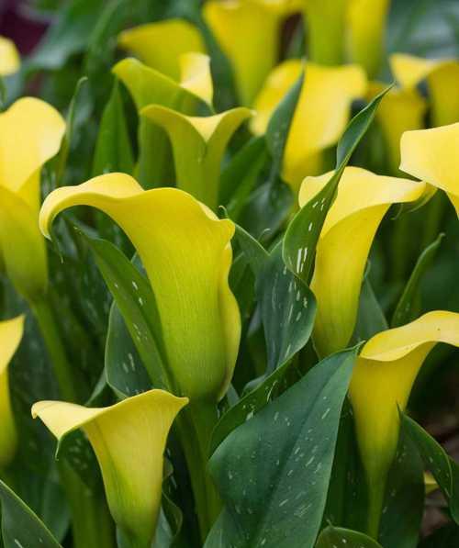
How far back from the lens is the green leaf at <323, 199>?
[a] 27.5 inches
[b] 105.2 inches
[c] 53.8 inches
[d] 14.0 inches
[a]
Longest visible extent of the flower trumpet shape at <173, 274>?
[a] 8.9 inches
[b] 2.0 inches
[c] 4.2 inches
[d] 19.0 inches
[c]
Could you work out the distance between the green leaf at <323, 199> and the flower trumpet shape at <173, 274>?
[a] 5.1 inches
[b] 3.0 inches
[b]
